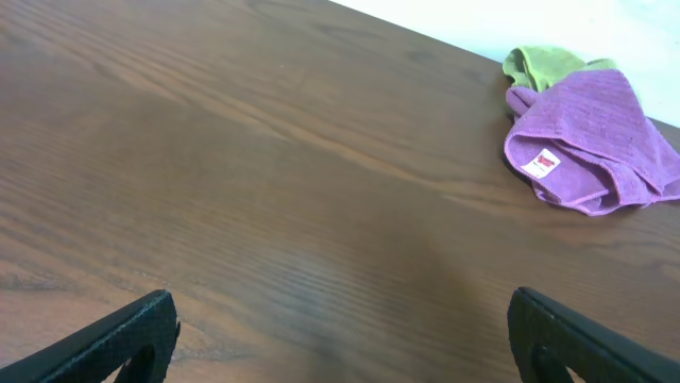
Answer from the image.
Along the approach direction, how far must the gripper still advance to reach the cloth at pixel (x=606, y=168)? Use a full sentence.
=> Measured along the approach axis, the fingertips are short of the cloth at pixel (x=606, y=168) by 235 mm.
Where does the cloth at pixel (x=606, y=168) sit laterally compared with the fingertips? Use a full sentence.
=> Measured left/right from the fingertips, the cloth at pixel (x=606, y=168) sits 255 mm right.
